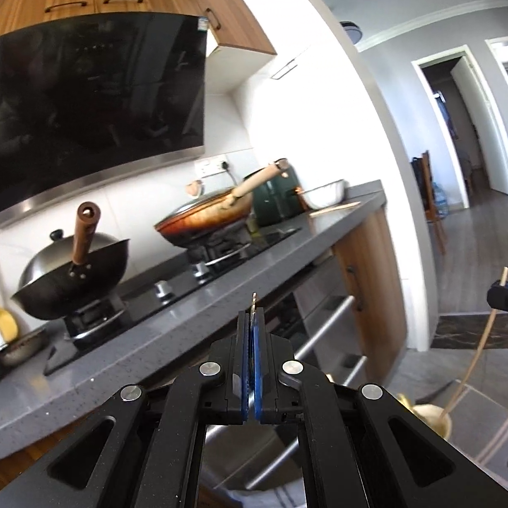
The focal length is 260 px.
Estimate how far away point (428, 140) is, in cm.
241.7
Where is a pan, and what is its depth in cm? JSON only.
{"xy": [211, 212], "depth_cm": 63.1}
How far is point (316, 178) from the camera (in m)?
1.081
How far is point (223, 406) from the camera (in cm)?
6.6
